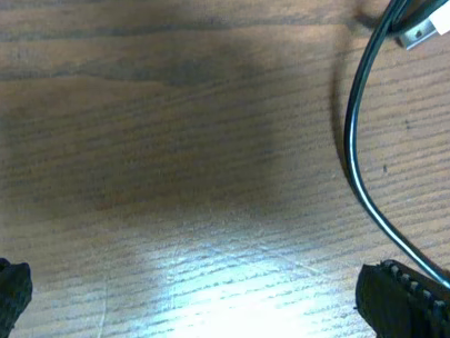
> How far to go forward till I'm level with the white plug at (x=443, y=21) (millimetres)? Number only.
76
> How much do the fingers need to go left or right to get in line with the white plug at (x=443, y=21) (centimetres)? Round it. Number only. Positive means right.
10
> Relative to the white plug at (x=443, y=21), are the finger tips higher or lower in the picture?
lower
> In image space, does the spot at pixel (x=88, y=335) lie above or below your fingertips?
below
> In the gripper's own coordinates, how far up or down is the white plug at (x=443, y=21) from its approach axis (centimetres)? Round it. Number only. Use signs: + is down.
-6
